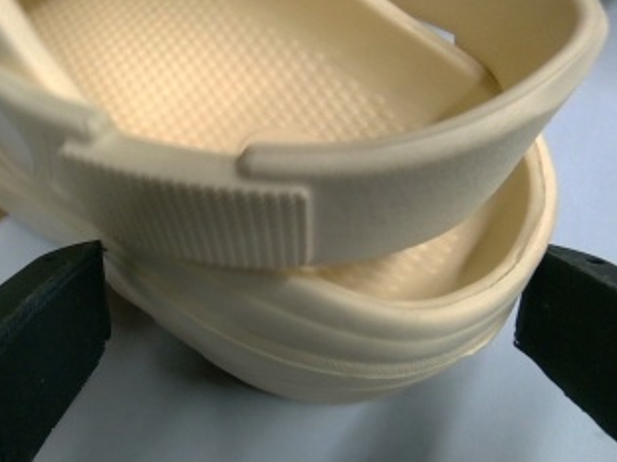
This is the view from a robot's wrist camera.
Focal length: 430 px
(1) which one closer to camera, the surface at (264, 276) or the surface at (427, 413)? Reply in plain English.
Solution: The closer one is the surface at (264, 276).
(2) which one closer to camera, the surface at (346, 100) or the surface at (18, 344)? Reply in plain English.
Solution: The closer one is the surface at (18, 344).
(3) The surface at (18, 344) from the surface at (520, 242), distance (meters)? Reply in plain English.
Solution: My estimate is 0.086 metres.
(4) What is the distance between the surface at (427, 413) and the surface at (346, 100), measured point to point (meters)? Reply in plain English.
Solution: approx 0.095 metres
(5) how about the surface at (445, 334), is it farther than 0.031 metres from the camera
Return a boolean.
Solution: True
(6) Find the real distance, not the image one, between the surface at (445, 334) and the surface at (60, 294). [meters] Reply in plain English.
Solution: The distance is about 0.064 metres.
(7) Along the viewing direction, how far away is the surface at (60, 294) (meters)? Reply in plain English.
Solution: That's 0.066 metres.
